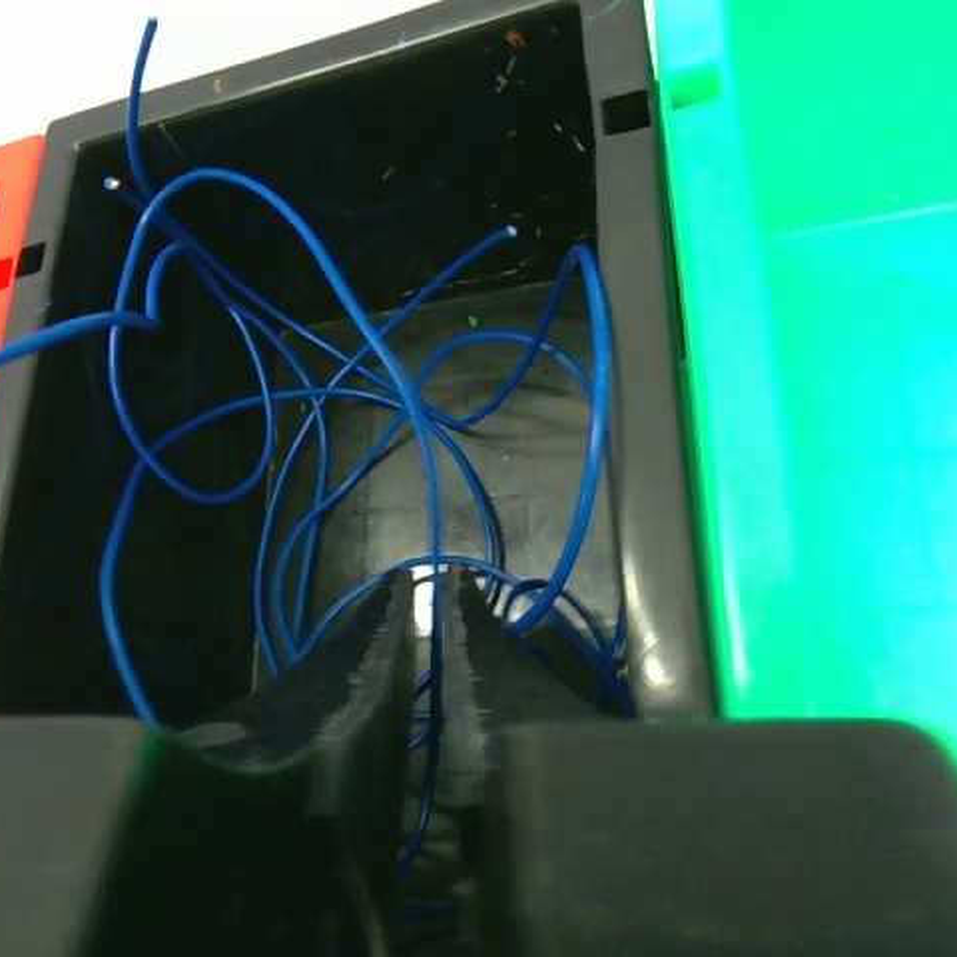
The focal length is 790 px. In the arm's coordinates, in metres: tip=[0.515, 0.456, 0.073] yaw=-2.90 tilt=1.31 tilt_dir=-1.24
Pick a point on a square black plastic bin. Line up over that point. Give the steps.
Square black plastic bin: pixel (441, 124)
Where the gripper would land: (480, 624)
Error right in the picture ~ 0.015 m, ignoring height (the point only appears left of the landing spot because of the viewpoint)
Error up in the picture ~ 0.082 m
Picture right, in the arm's axes = (cos(yaw), sin(yaw)) = (cos(-2.90), sin(-2.90)) = (-0.971, -0.239)
Picture up, in the arm's axes = (-sin(yaw), cos(yaw)) = (0.239, -0.971)
Move = error right * picture right + error up * picture up = 0.015 * (-0.971, -0.239) + 0.082 * (0.239, -0.971) = (0.005, -0.083) m
New position = tip + move = (0.515, 0.456) + (0.005, -0.083) = (0.520, 0.373) m
Length of the move = sqrt(0.005**2 + (-0.083)**2) = 0.083 m
Already lined up (within 0.02 m)? 0.083 >= 0.02, so no
